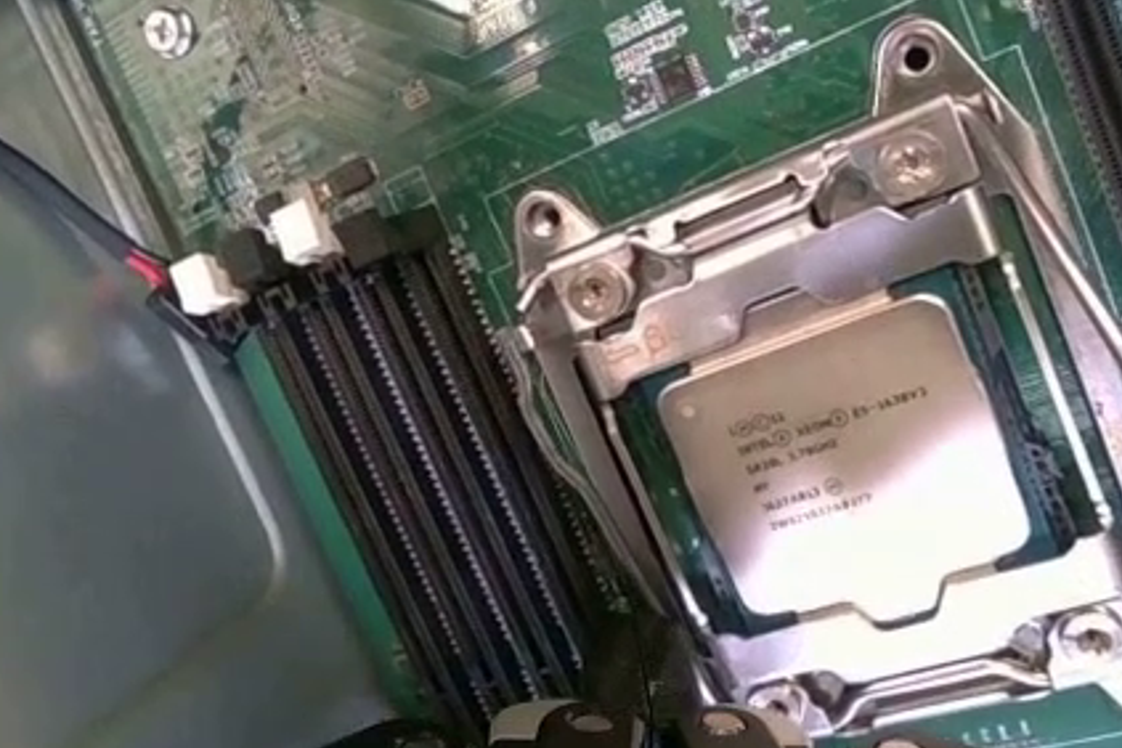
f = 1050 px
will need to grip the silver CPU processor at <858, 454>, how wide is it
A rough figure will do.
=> 4 cm
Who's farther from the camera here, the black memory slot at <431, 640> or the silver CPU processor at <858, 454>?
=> the black memory slot
